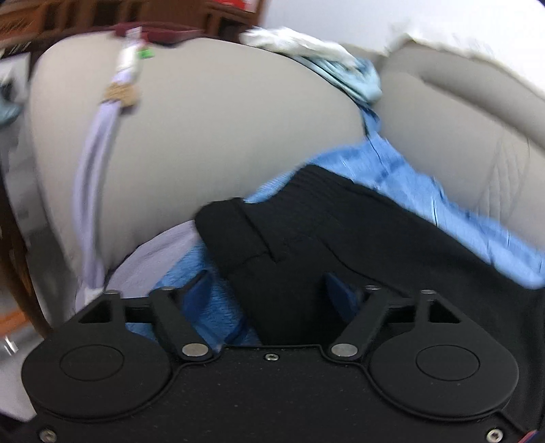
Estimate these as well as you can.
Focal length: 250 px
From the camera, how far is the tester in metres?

No tester in view, so I can't say.

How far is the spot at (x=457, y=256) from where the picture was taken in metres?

It's roughly 0.172m from the lens.

